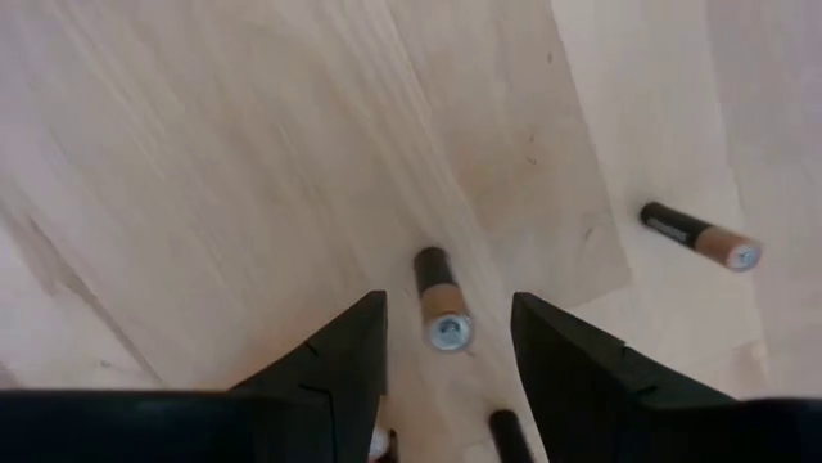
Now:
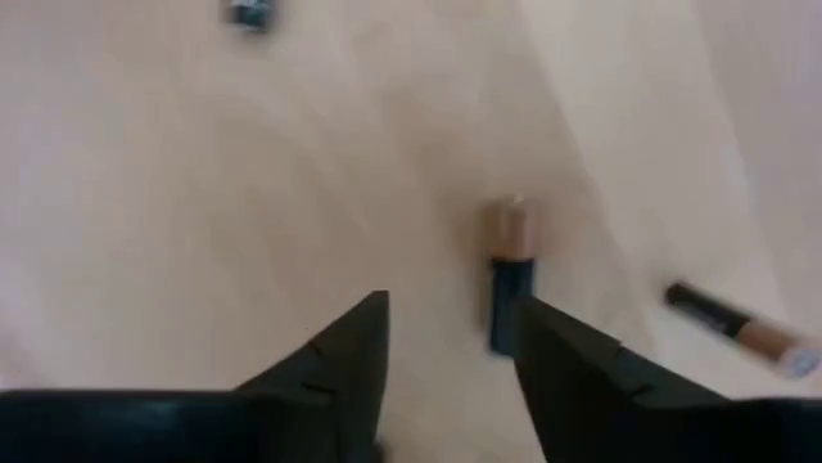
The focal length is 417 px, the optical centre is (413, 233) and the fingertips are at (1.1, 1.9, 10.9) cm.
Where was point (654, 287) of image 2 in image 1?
[629, 207]
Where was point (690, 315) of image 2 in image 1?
[657, 230]
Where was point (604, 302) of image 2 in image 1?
[583, 220]
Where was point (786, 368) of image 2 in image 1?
[733, 262]
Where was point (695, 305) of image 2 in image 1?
[663, 221]
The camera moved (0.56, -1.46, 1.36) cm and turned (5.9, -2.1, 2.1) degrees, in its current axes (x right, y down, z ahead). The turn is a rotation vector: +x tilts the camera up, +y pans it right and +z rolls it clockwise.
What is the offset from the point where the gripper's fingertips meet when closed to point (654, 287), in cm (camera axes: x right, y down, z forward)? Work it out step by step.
In image 1: (629, 207)
Lens distortion: small
Corrected for the turn = (629, 207) rotated by (-5.9, 2.1, -2.1) degrees = (648, 242)
Shift in y = 242 - 287 = -45 px
Pixels from centre = 242 - 233 = 9 px
Depth = (focal length · move down - pixels from centre · move ahead) / shift = (417 · (-1.46) - 9 · 1.36) / (-45) = (-608.82 - 12.24) / (-45) = -621.06 / (-45) = 13.8 cm
Right of the camera = (x - centre x) · depth / focal length = (654 - 413) · 13.8 / 417 = 8.0 cm
Down from the camera = (y - centre y) · depth / focal length = (287 - 233) · 13.8 / 417 = 1.8 cm
Offset = (right, down, depth) - fingertips = (8.0, 1.8, 13.8) - (1.1, 1.9, 10.9) = (6.9, -0.1, 2.9) cm
Between the fingers? no
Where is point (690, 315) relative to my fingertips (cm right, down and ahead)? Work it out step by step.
In image 1: (657, 230)
Lens distortion: small
Corrected for the turn = (657, 230) rotated by (-5.9, 2.1, -2.1) degrees = (679, 264)
Shift in y = 264 - 315 = -51 px
Pixels from centre = 264 - 233 = 31 px
Depth = (focal length · move down - pixels from centre · move ahead) / shift = (417 · (-1.46) - 31 · 1.36) / (-51) = (-608.82 - 42.16) / (-51) = -650.98 / (-51) = 12.8 cm
Right of the camera = (x - centre x) · depth / focal length = (690 - 413) · 12.8 / 417 = 8.5 cm
Down from the camera = (y - centre y) · depth / focal length = (315 - 233) · 12.8 / 417 = 2.5 cm
Offset = (right, down, depth) - fingertips = (8.5, 2.5, 12.8) - (1.1, 1.9, 10.9) = (7.4, 0.6, 1.9) cm
Between the fingers? no
